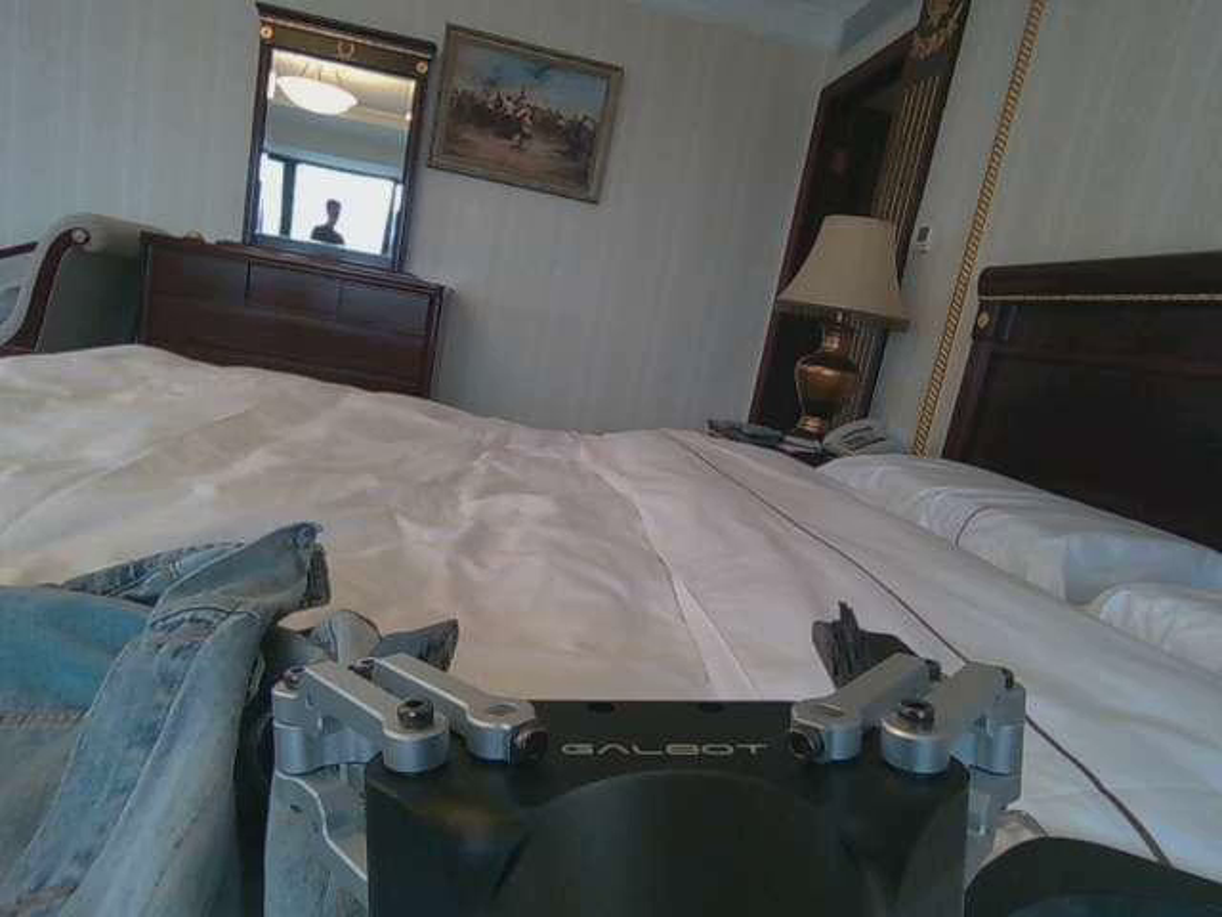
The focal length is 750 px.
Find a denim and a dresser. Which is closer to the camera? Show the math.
Denim: at (128, 660), depth ~ 35.6 cm
Dresser: at (222, 304), depth ~ 296.1 cm
Comparison: 35.6 < 296.1
Closer to the camera: denim
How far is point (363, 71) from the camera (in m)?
3.245
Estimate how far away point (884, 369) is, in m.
2.570
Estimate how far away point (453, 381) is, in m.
3.614
